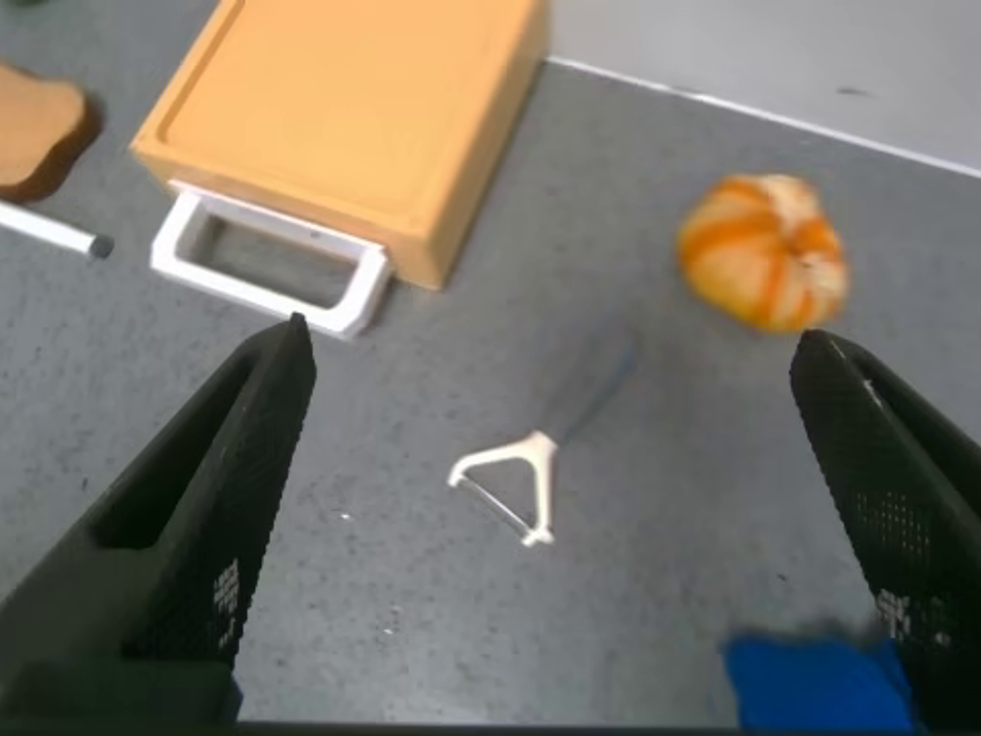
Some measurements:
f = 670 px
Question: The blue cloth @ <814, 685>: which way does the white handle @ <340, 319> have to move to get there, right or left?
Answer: Right

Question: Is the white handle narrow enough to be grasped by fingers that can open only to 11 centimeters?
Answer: Yes

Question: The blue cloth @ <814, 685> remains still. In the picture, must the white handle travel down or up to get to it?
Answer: Down

